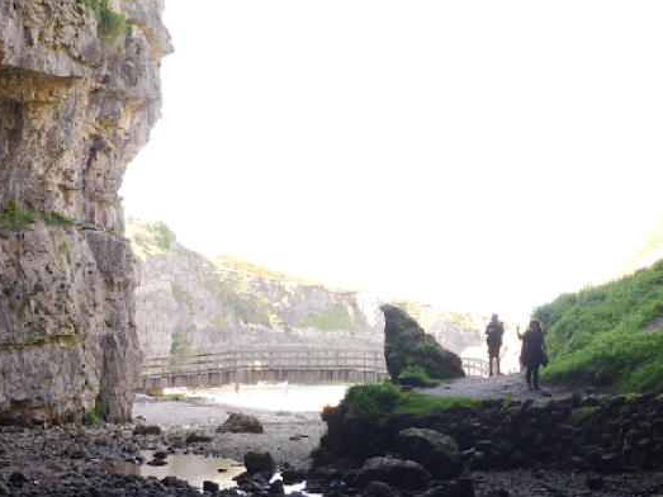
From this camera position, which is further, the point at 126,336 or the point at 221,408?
the point at 221,408

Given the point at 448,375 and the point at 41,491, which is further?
the point at 448,375

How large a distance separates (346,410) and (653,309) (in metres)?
12.7

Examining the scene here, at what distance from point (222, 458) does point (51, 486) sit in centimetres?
705

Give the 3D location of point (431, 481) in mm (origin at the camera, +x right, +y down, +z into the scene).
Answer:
(1835, 4181, 17644)

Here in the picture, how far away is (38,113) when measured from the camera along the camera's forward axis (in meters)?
27.8

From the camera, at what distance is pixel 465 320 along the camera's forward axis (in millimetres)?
76722

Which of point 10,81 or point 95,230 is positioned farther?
point 95,230

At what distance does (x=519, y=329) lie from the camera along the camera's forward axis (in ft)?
112

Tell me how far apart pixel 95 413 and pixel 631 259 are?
22.7m

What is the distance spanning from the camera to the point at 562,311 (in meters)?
36.9

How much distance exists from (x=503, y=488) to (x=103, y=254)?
18.6m

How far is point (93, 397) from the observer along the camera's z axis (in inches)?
1128

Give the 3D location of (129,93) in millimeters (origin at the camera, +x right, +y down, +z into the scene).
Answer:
(-6475, -5068, 32384)

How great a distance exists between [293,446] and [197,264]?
4902 cm

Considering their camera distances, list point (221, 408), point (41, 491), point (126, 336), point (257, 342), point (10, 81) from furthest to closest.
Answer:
1. point (257, 342)
2. point (221, 408)
3. point (126, 336)
4. point (10, 81)
5. point (41, 491)

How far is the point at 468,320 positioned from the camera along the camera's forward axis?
7676 centimetres

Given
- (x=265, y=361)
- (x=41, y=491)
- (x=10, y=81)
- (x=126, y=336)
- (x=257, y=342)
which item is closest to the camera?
(x=41, y=491)

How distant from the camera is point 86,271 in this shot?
1154 inches

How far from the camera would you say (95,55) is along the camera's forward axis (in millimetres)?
28280

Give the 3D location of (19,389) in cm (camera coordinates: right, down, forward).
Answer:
(-780, 356, 2577)

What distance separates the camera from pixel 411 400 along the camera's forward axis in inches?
893

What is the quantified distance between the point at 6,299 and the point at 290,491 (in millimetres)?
11362
